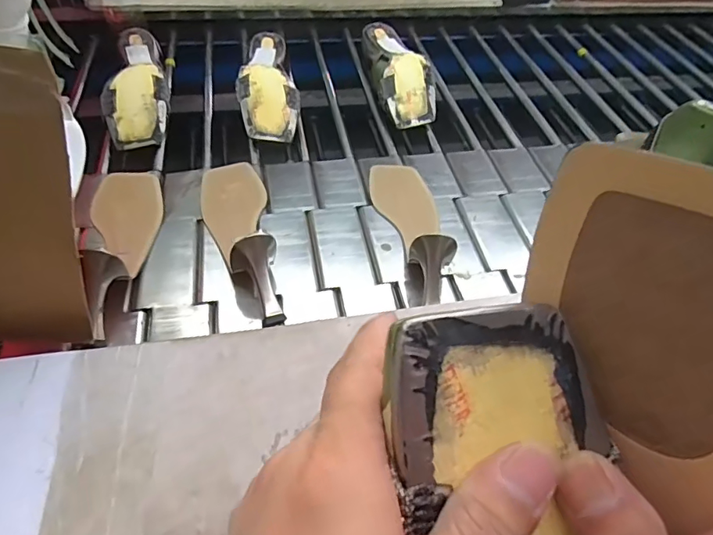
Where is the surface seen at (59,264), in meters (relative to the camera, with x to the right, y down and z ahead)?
(-0.224, -0.002, 0.377)

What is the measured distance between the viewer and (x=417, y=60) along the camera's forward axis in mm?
755

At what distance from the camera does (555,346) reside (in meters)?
0.167

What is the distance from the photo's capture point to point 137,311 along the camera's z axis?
0.500 meters

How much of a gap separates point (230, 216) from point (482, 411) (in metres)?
0.481

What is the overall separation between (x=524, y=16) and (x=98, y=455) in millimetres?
1086

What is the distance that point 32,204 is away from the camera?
0.347 metres

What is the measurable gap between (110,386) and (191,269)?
18.2 centimetres

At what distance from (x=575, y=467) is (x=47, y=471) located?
1.136 ft

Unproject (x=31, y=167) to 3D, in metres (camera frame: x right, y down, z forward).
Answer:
(-0.217, -0.067, 0.335)

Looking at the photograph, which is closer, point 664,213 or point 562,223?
point 664,213

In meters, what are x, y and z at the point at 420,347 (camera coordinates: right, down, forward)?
(0.020, 0.025, 0.154)

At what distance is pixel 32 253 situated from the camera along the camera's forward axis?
36.8cm

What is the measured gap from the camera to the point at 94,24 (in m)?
0.865

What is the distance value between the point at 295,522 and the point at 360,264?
43.1cm

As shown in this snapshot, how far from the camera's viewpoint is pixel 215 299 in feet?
1.718

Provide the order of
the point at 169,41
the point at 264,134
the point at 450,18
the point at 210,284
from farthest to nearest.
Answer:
the point at 450,18, the point at 169,41, the point at 264,134, the point at 210,284

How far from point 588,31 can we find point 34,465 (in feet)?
3.863

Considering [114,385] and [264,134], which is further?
[264,134]

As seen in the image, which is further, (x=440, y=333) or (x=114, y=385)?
(x=114, y=385)

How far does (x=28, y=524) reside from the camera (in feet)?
1.051

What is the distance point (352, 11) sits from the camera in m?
0.958

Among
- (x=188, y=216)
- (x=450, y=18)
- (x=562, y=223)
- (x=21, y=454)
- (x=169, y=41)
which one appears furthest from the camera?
(x=450, y=18)
